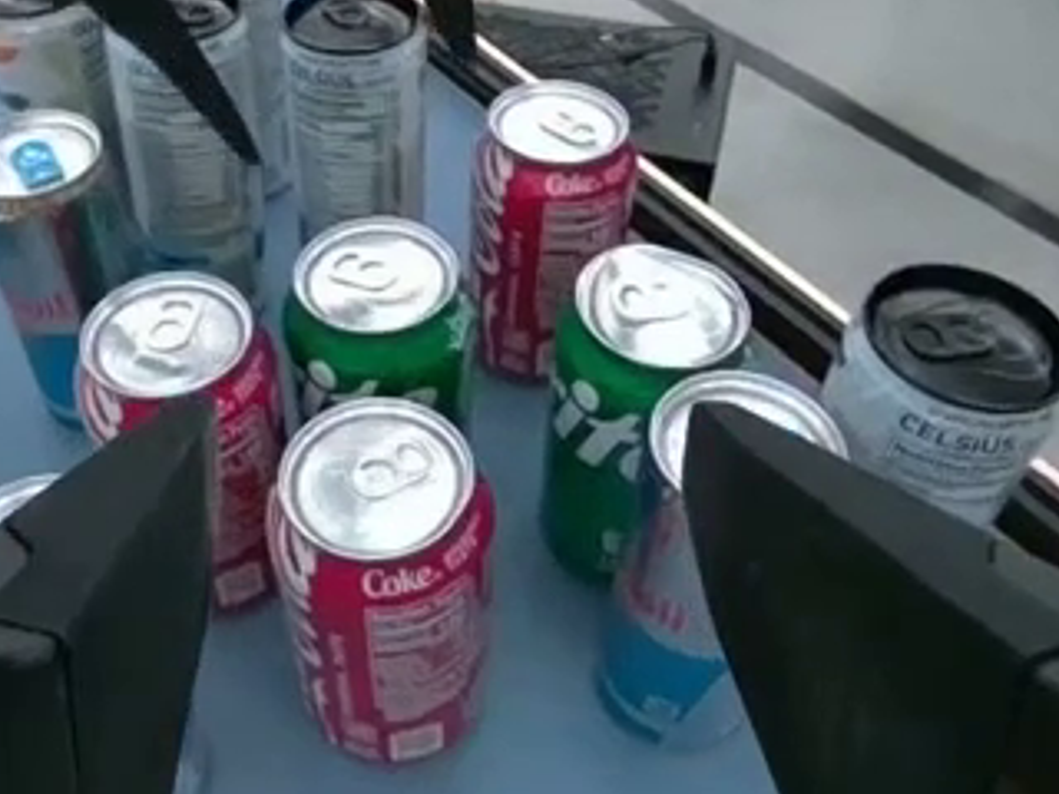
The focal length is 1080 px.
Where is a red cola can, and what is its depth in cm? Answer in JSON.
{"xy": [557, 157], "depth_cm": 40.2}
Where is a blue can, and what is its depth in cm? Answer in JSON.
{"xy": [670, 689], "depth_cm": 33.3}
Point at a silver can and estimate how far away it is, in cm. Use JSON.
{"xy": [954, 368], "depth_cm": 27.7}
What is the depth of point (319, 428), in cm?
30.9
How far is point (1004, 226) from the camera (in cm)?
178.2
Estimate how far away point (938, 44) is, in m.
2.218
